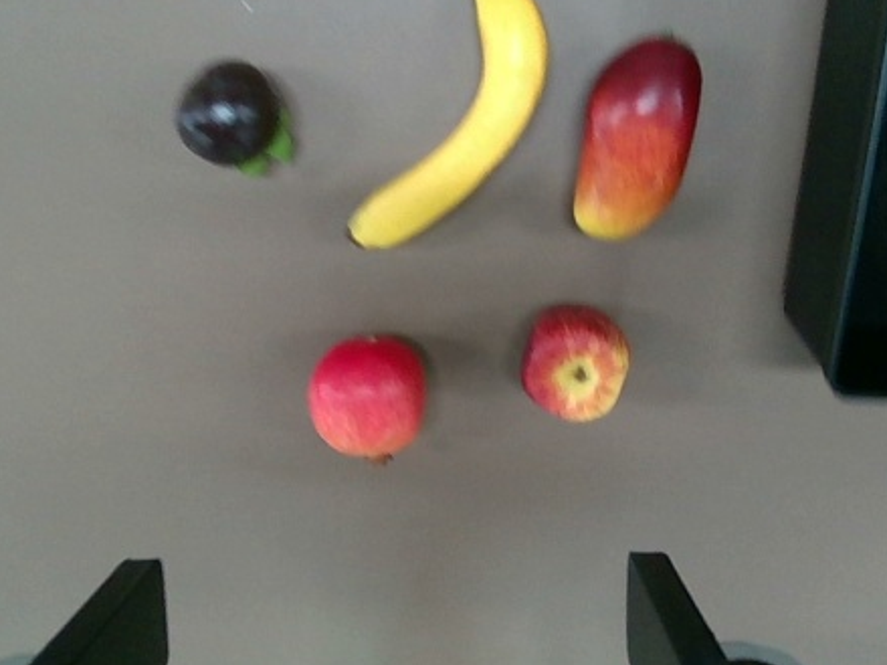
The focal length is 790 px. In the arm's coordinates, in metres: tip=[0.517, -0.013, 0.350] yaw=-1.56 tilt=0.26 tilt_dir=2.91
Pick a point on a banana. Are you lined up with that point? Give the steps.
Banana: pixel (465, 128)
Going straight down, the gripper lands at: (467, 200)
Offset right in the image ≈ -0.001 m
Offset up in the image ≈ 0.043 m
Image right, in the arm's axes = (cos(yaw), sin(yaw)) = (cos(-1.56), sin(-1.56)) = (0.011, -1.000)
Image up, in the arm's axes = (-sin(yaw), cos(yaw)) = (1.000, 0.011)
Move = offset right × image right + offset up × image up = -0.001 × (0.011, -1.000) + 0.043 × (1.000, 0.011) = (0.043, 0.001) m
New position = tip + move = (0.517, -0.013) + (0.043, 0.001) = (0.560, -0.012) m
Distance to move = √(0.043² + 0.001²) = 0.043 m
Lined up (within 0.02 m)? 0.043 ≥ 0.02, so no
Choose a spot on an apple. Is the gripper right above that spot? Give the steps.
Apple: pixel (576, 360)
Going straight down, the gripper lands at: (467, 200)
Offset right in the image ≈ 0.067 m
Offset up in the image ≈ -0.094 m
Image right, in the arm's axes = (cos(yaw), sin(yaw)) = (cos(-1.56), sin(-1.56)) = (0.011, -1.000)
Image up, in the arm's axes = (-sin(yaw), cos(yaw)) = (1.000, 0.011)
Move = offset right × image right + offset up × image up = 0.067 × (0.011, -1.000) + (-0.094) × (1.000, 0.011) = (-0.093, -0.068) m
New position = tip + move = (0.517, -0.013) + (-0.093, -0.068) = (0.424, -0.081) m
Distance to move = √((-0.093)² + (-0.068)²) = 0.115 m
Lined up (within 0.02 m)? 0.115 ≥ 0.02, so no
